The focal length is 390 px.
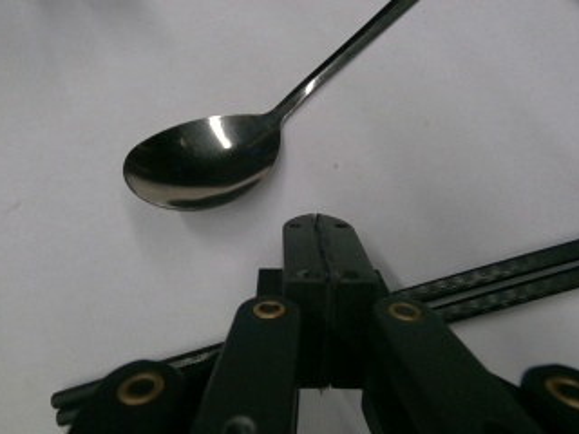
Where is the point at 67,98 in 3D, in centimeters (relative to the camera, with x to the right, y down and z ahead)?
(-8.3, -4.5, 14.4)

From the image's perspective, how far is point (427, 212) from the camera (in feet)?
0.381

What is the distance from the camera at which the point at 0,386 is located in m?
0.106

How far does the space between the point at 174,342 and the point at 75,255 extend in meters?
0.043

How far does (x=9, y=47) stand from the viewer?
15.7 centimetres

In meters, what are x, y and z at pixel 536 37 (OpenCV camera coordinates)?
(0.084, -0.061, 0.136)

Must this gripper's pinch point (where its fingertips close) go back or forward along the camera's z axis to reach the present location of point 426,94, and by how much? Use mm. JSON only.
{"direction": "forward", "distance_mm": 19}

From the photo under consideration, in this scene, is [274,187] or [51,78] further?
[51,78]

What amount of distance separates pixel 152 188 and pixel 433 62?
0.102 metres

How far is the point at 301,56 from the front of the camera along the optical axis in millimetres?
142

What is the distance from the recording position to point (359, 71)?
0.137m

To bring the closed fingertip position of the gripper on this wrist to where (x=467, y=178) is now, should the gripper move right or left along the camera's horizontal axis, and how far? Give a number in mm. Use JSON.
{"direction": "right", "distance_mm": 49}

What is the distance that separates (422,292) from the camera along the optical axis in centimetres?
10.8

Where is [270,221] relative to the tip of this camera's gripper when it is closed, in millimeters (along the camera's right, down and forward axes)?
(-10, -5, 6)

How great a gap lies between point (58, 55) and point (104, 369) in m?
0.124

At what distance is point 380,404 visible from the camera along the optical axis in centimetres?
6.6

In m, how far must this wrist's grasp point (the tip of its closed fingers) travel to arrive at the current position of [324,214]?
0.011

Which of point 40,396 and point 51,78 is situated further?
point 51,78

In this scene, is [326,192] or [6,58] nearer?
[326,192]

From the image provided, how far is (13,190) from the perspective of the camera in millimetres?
131

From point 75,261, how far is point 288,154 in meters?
0.075

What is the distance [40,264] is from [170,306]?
0.046 metres

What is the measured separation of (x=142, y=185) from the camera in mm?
105

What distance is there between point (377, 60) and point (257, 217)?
7.1cm

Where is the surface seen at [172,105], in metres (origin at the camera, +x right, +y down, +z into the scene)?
(-0.042, -0.040, 0.139)
